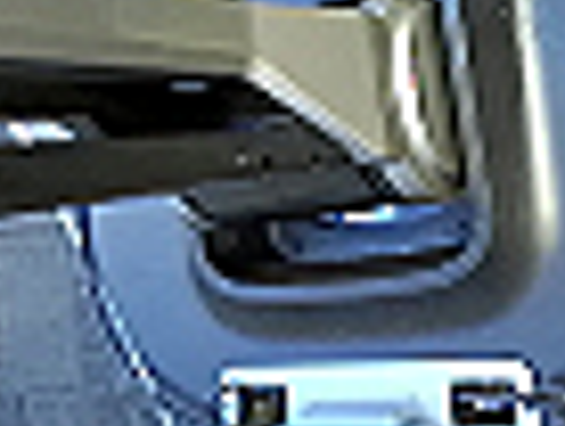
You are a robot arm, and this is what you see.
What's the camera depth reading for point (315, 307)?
approximately 0.476 m
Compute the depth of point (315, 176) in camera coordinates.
approximately 0.400 m
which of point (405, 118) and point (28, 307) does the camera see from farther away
point (28, 307)
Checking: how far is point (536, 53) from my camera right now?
approximately 0.392 m
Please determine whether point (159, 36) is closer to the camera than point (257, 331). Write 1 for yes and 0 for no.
1
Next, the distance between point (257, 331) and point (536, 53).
approximately 0.262 m
